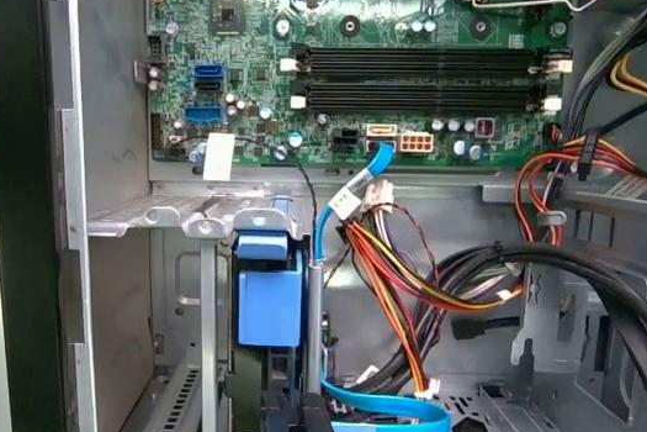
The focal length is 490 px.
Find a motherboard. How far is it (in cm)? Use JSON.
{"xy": [319, 41], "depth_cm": 28.8}
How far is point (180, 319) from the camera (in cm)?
33.4
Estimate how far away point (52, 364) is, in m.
0.159
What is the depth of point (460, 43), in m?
0.283
